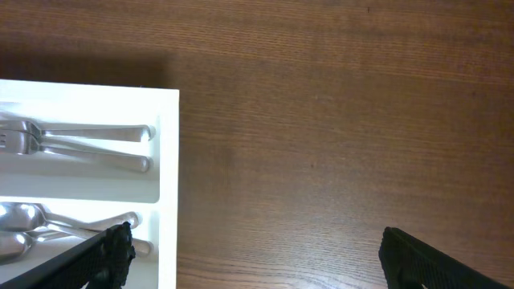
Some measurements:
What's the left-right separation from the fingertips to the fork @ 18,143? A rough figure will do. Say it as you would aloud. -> Twenty-seven centimetres to the left
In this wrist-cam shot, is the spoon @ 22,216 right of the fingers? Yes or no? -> No
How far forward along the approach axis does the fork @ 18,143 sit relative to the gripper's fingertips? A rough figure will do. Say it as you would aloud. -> Twenty centimetres
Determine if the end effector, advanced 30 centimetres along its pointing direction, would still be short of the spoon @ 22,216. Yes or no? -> No
